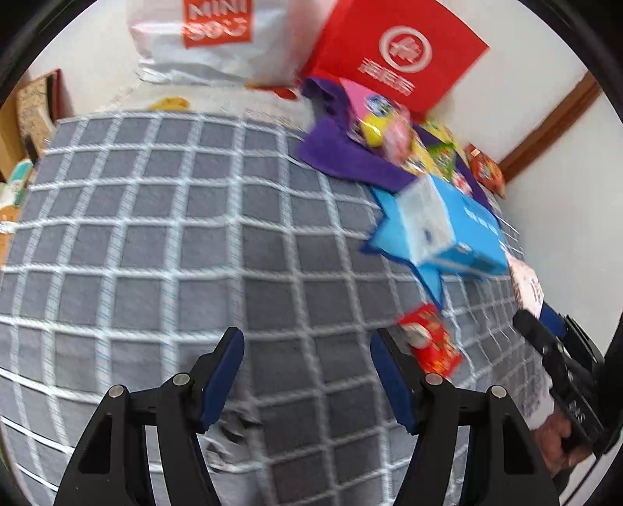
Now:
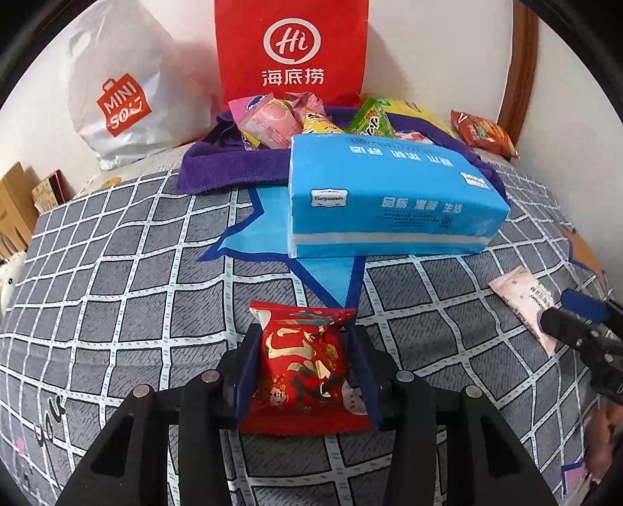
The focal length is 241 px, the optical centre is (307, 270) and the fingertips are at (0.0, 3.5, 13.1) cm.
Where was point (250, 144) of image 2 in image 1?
[362, 139]
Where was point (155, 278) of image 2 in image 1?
[326, 262]
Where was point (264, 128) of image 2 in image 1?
[394, 141]
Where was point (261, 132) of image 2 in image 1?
[391, 143]
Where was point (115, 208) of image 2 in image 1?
[215, 147]
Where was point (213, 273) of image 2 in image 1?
[377, 268]
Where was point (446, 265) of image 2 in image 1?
[471, 286]
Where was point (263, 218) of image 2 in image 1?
[391, 224]
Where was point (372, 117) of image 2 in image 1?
[444, 155]
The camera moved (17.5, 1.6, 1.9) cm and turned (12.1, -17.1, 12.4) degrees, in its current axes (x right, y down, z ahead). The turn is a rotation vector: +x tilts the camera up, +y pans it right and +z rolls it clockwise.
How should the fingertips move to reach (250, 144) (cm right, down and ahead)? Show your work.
In image 1: (362, 139)
Lens distortion: large, but it has little effect on this depth
With the camera's turn undone = (362, 139) rotated by (-12.1, 17.1, -12.4) degrees = (410, 174)
Parallax in x = 410 − 250 = 160 px
Pixels from centre = 410 − 307 = 103 px
Depth = (focal length × move right − pixels from centre × move ahead) / parallax = (241 × 17.5 − 103 × 1.9) / 160 = (4217.5 − 195.7) / 160 = 4021.8 / 160 = 25.1 cm
Right of the camera ≈ -6.7 cm
Down from the camera ≈ -14.8 cm
Offset = (right, down, depth) − fingertips = (-6.7, -14.8, 25.1) − (0.0, 3.5, 13.1) = (-6.7, -18.3, 12.0) cm
Would closing now pinch that exact spot? no
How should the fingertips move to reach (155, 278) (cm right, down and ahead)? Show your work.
In image 1: (326, 262)
Lens distortion: too large to triangulate
Depth ≈ 14.4 cm
Right of the camera ≈ -10.6 cm
Down from the camera ≈ 0.6 cm
Offset = (right, down, depth) − fingertips = (-10.6, 0.6, 14.4) − (0.0, 3.5, 13.1) = (-10.6, -2.9, 1.3) cm
Would closing now pinch that exact spot? no
